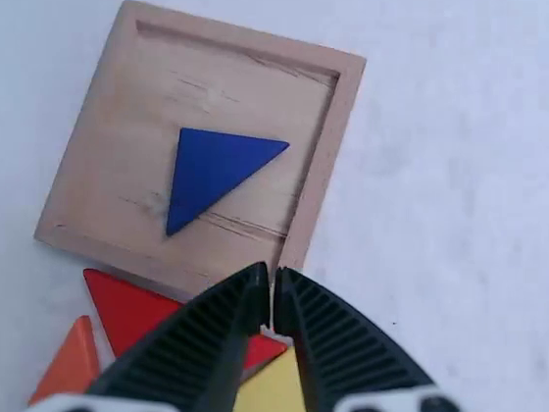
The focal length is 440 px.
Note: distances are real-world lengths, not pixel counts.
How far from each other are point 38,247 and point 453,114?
0.676 feet

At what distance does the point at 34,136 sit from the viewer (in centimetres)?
22.5

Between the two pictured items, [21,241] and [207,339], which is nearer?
[207,339]

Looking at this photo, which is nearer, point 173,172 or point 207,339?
point 207,339

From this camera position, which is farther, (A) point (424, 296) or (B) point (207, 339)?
(A) point (424, 296)

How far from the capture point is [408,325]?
0.193 metres

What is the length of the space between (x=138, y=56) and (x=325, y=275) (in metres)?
0.141

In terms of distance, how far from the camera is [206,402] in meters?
0.082

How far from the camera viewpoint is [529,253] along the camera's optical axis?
18.6cm

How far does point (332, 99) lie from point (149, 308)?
127 mm

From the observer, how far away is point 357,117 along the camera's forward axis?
207 mm

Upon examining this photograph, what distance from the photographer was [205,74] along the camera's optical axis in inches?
8.62

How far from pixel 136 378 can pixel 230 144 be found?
14.0 cm

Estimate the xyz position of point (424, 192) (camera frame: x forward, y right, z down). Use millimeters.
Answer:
(195, 67, -6)

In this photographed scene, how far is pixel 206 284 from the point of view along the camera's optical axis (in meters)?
0.207

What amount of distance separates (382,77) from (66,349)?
0.191m

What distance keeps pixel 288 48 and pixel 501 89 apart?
101mm

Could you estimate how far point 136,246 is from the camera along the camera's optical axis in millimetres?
212

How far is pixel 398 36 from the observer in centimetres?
20.9

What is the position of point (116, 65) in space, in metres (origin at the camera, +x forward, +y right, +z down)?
(0.225, -0.078, -0.070)

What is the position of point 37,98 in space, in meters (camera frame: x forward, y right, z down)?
(0.228, -0.118, -0.054)
